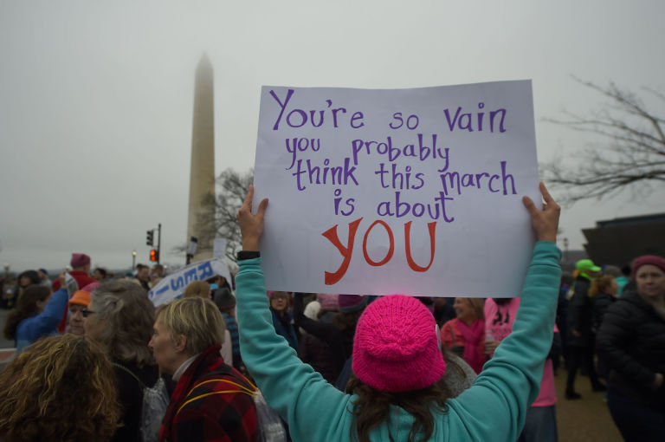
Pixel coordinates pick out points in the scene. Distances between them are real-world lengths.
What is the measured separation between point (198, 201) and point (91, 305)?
32572 millimetres

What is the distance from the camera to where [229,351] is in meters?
4.02

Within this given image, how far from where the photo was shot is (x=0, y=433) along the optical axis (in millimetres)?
1468

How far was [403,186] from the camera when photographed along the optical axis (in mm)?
1620

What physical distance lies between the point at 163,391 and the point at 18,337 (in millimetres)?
2600

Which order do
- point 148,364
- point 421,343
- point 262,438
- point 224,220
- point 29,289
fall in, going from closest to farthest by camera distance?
point 421,343 < point 262,438 < point 148,364 < point 29,289 < point 224,220

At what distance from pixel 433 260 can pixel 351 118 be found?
0.64m

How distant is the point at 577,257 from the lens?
54188 millimetres

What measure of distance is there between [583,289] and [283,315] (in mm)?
4727

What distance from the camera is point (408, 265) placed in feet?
5.08

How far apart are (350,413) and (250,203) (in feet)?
2.64

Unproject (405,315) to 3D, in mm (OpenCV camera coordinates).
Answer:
(204, 262, 1210)

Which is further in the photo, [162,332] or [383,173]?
[162,332]

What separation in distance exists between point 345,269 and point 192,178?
34362 mm

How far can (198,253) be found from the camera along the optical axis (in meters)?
34.1

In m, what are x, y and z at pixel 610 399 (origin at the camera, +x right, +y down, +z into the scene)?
(1.98, 1.28, 3.10)

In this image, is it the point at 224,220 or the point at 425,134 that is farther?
the point at 224,220

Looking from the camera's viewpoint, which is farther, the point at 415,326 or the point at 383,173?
the point at 383,173

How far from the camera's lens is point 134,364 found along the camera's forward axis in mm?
2412

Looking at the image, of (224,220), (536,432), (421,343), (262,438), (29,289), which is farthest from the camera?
(224,220)

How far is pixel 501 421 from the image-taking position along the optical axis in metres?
1.18

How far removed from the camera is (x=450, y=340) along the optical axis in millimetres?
3613

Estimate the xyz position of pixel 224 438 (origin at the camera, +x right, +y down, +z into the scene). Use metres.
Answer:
(-0.43, 0.87, 1.73)
